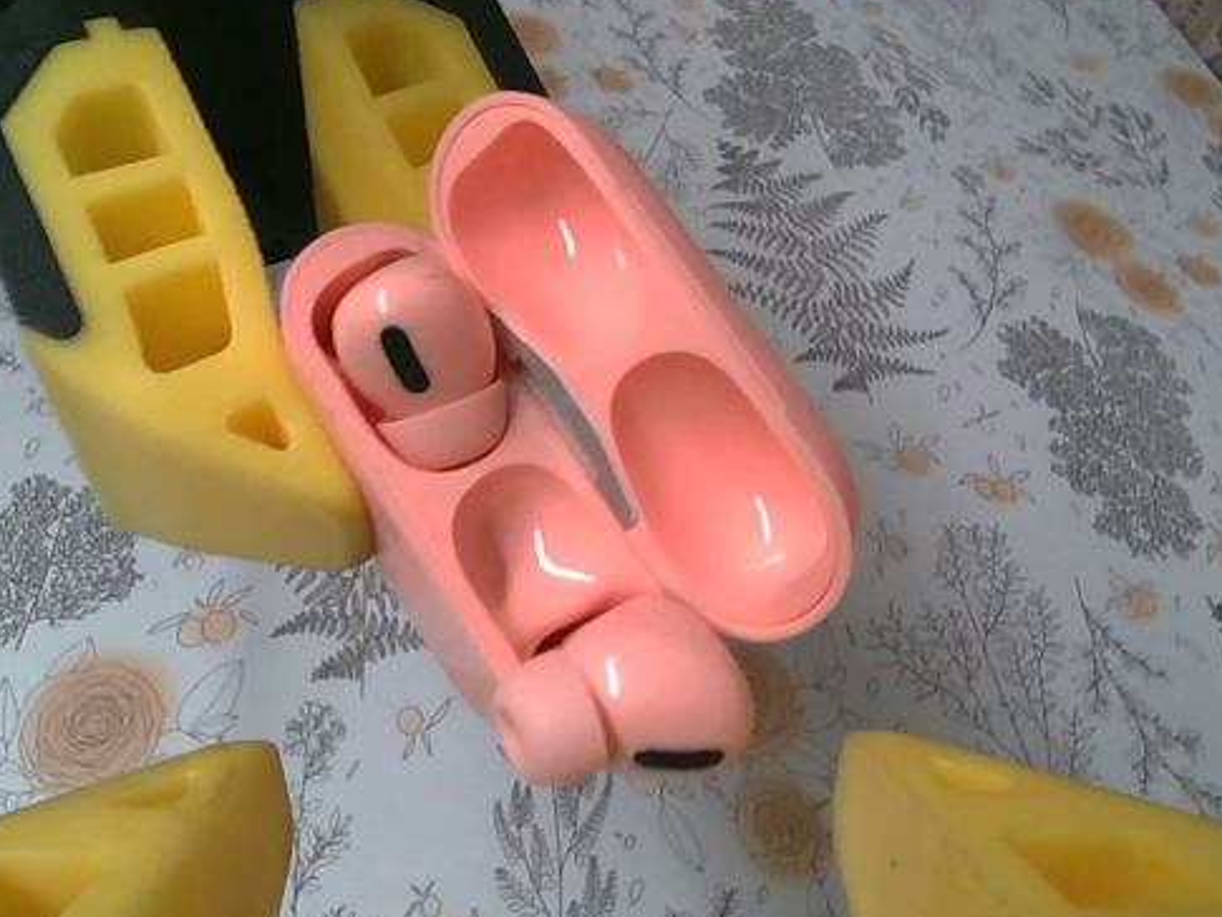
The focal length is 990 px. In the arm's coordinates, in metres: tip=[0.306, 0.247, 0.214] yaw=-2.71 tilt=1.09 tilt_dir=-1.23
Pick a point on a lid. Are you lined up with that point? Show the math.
Lid: pixel (709, 374)
Spot straight below the gripper: (564, 784)
Gap right in the picture ≈ 0.009 m
Gap up in the picture ≈ 0.030 m
Picture right, in the arm's axes = (cos(yaw), sin(yaw)) = (cos(-2.71), sin(-2.71)) = (-0.908, -0.418)
Picture up, in the arm's axes = (-sin(yaw), cos(yaw)) = (0.418, -0.908)
Move = gap right × picture right + gap up × picture up = 0.009 × (-0.908, -0.418) + 0.030 × (0.418, -0.908) = (0.004, -0.031) m
Goal = tip + move = (0.306, 0.247) + (0.004, -0.031) = (0.310, 0.216) m
Length of the move = √(0.004² + (-0.031)²) = 0.031 m
Lined up (within 0.02 m)? 0.031 ≥ 0.02, so no
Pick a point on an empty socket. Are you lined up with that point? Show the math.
Empty socket: pixel (540, 550)
Spot straight below the gripper: (564, 784)
Gap right in the picture ≈ -0.003 m
Gap up in the picture ≈ 0.021 m
Picture right, in the arm's axes = (cos(yaw), sin(yaw)) = (cos(-2.71), sin(-2.71)) = (-0.908, -0.418)
Picture up, in the arm's axes = (-sin(yaw), cos(yaw)) = (0.418, -0.908)
Move = gap right × picture right + gap up × picture up = -0.003 × (-0.908, -0.418) + 0.021 × (0.418, -0.908) = (0.012, -0.018) m
Goal = tip + move = (0.306, 0.247) + (0.012, -0.018) = (0.318, 0.229) m
Length of the move = √(0.012² + (-0.018)²) = 0.022 m
Lined up (within 0.02 m)? 0.022 ≥ 0.02, so no
